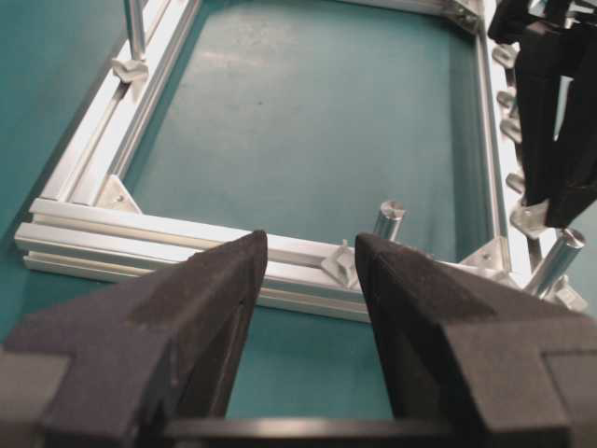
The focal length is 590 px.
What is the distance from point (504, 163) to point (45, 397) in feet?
1.235

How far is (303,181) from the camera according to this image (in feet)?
1.326

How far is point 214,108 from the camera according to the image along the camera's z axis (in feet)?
1.451

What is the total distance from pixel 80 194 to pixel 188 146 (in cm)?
9.2

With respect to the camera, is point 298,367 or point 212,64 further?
point 212,64

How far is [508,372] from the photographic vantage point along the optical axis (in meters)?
0.068

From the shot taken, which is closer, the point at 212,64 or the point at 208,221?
the point at 208,221

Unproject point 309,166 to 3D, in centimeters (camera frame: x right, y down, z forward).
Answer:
(1.4, -3.7, 41.3)

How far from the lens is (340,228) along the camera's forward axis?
381 mm

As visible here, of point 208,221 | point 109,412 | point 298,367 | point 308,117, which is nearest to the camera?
point 109,412

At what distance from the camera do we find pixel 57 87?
1.457 feet

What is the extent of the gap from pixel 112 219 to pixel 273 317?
107 mm

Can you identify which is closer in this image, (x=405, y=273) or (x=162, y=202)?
(x=405, y=273)

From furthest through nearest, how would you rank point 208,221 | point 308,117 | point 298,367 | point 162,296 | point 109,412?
1. point 308,117
2. point 208,221
3. point 298,367
4. point 162,296
5. point 109,412

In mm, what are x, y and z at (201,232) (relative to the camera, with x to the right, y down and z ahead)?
(-50, 8, 337)

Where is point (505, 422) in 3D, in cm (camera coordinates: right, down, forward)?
(2.3, 2.1, 6.3)

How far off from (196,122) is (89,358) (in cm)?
37.5

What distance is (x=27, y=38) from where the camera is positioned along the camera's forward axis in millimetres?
478

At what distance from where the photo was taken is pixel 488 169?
0.410m

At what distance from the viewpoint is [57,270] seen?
0.339 metres

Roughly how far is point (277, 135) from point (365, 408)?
206 mm

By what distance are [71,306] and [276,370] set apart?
0.246 metres

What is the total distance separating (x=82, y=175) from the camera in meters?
0.366
